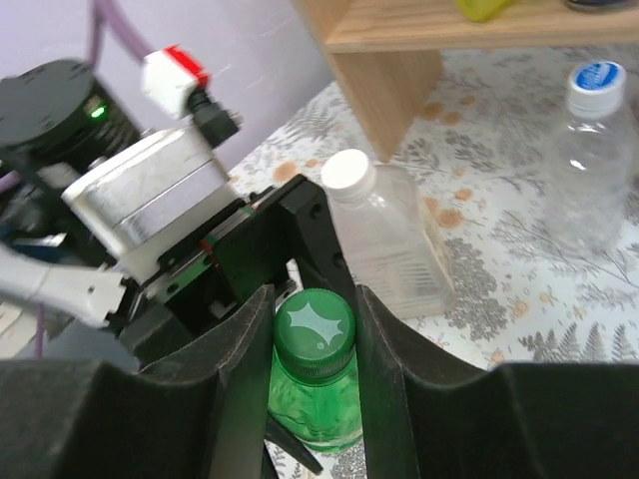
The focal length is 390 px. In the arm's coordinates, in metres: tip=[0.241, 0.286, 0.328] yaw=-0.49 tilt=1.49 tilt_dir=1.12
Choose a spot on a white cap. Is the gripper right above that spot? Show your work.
White cap: at (597, 82)
Going straight down, the gripper lands at: (316, 294)
Gap right in the image ≈ 0.156 m
Gap up in the image ≈ 0.164 m
Image right, in the arm's axes = (cos(yaw), sin(yaw)) = (cos(-0.49), sin(-0.49)) = (0.882, -0.471)
Image up, in the arm's axes = (-sin(yaw), cos(yaw)) = (0.471, 0.882)
Move = gap right * image right + gap up * image up = 0.156 * (0.882, -0.471) + 0.164 * (0.471, 0.882) = (0.215, 0.071) m
Target = tip + move = (0.241, 0.286) + (0.215, 0.071) = (0.456, 0.357) m
Distance to move = sqrt(0.215^2 + 0.071^2) = 0.226 m
Lined up (within 0.02 m)? 0.226 >= 0.02, so no
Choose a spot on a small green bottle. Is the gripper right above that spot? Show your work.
Small green bottle: at (314, 398)
Going straight down, the gripper lands at: (316, 294)
Gap right in the image ≈ -0.016 m
Gap up in the image ≈ -0.030 m
Image right, in the arm's axes = (cos(yaw), sin(yaw)) = (cos(-0.49), sin(-0.49)) = (0.882, -0.471)
Image up, in the arm's axes = (-sin(yaw), cos(yaw)) = (0.471, 0.882)
Move = gap right * image right + gap up * image up = -0.016 * (0.882, -0.471) + (-0.030) * (0.471, 0.882) = (-0.028, -0.019) m
Target = tip + move = (0.241, 0.286) + (-0.028, -0.019) = (0.213, 0.267) m
Distance to move = sqrt((-0.028)^2 + (-0.019)^2) = 0.034 m
Lined up (within 0.02 m)? 0.034 >= 0.02, so no
